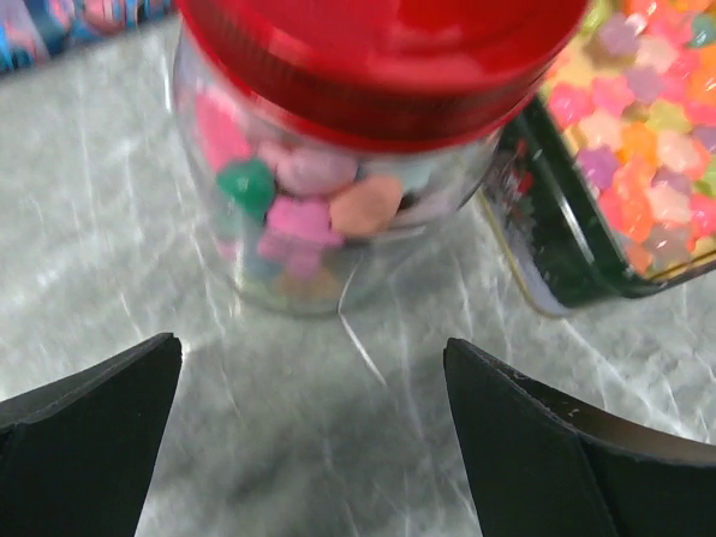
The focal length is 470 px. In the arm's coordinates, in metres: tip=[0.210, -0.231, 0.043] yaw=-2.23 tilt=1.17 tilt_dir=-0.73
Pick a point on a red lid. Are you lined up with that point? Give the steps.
Red lid: at (370, 75)
Spot straight below the gripper: (300, 360)
Gap right in the picture ≈ -0.005 m, ignoring height (the point only appears right of the landing spot because of the viewpoint)
Gap up in the picture ≈ 0.018 m
Picture right, in the arm's axes = (cos(yaw), sin(yaw)) = (cos(-2.23), sin(-2.23)) = (-0.612, -0.790)
Picture up, in the arm's axes = (-sin(yaw), cos(yaw)) = (0.790, -0.612)
Move = gap right · picture right + gap up · picture up = -0.005 · (-0.612, -0.790) + 0.018 · (0.790, -0.612) = (0.017, -0.007) m
Goal = tip + move = (0.210, -0.231) + (0.017, -0.007) = (0.227, -0.238) m
Length of the move = √(0.017² + (-0.007)²) = 0.018 m
Lined up (within 0.02 m)? 0.018 < 0.02, so yes
